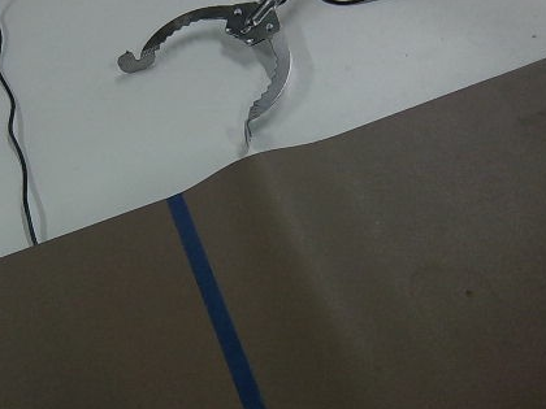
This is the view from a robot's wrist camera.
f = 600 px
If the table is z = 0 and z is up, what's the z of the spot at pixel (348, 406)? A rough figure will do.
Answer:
4 inches
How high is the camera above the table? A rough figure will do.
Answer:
16 inches
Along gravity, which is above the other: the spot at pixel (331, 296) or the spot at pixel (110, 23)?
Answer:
The spot at pixel (331, 296)
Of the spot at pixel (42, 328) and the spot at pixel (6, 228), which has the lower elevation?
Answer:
The spot at pixel (6, 228)
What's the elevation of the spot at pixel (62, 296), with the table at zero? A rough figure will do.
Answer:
4 inches
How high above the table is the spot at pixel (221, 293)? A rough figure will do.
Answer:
4 inches
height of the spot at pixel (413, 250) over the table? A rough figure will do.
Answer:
4 inches
